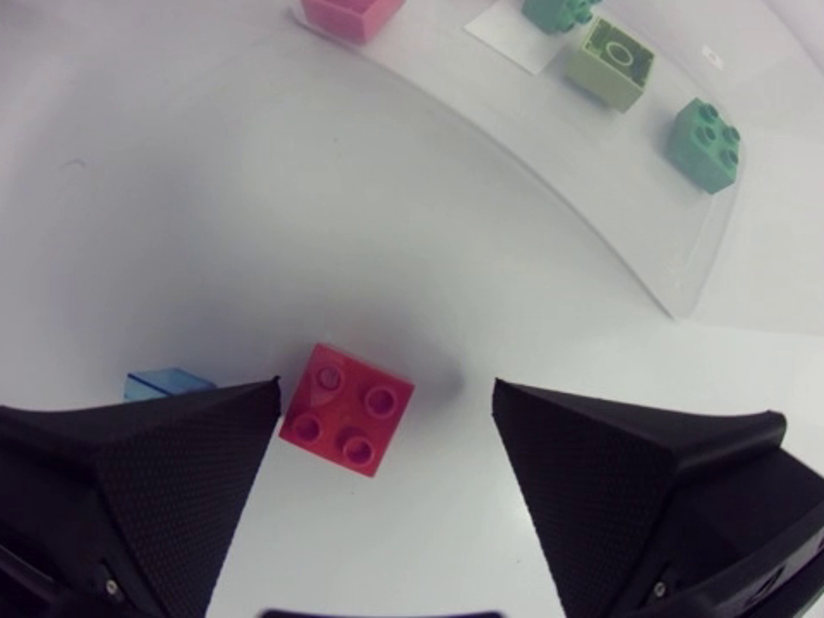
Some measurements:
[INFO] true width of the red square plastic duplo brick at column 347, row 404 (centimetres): 3.0
